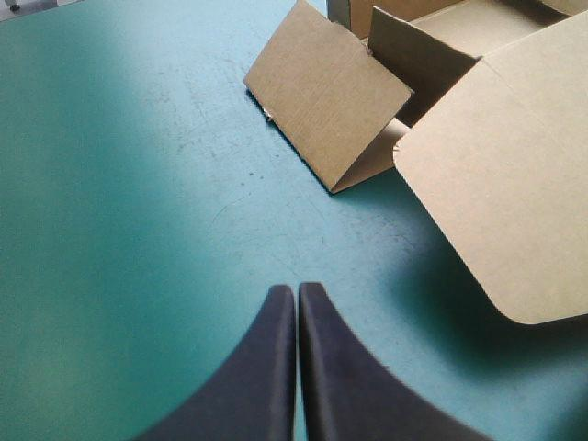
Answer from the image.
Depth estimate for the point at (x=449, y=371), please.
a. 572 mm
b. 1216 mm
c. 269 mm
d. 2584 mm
c
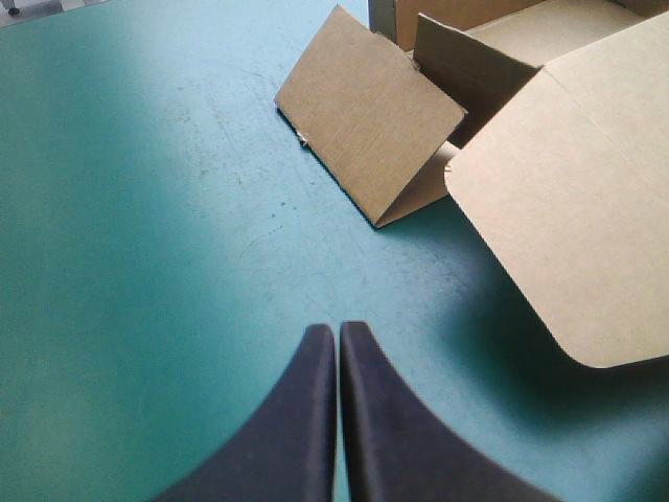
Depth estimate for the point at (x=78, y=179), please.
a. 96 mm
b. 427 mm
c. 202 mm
b
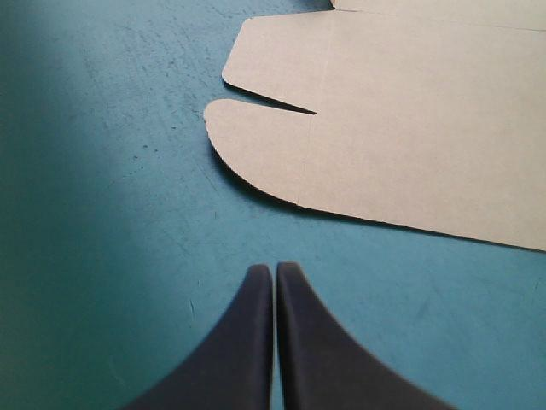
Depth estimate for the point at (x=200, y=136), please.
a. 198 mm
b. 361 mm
b
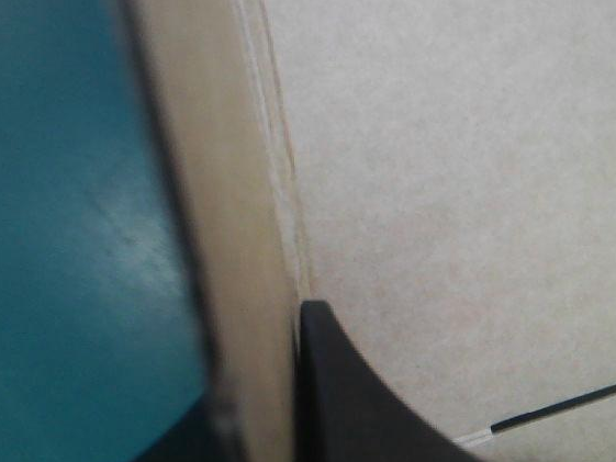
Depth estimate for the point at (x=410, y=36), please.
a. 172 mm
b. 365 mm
a
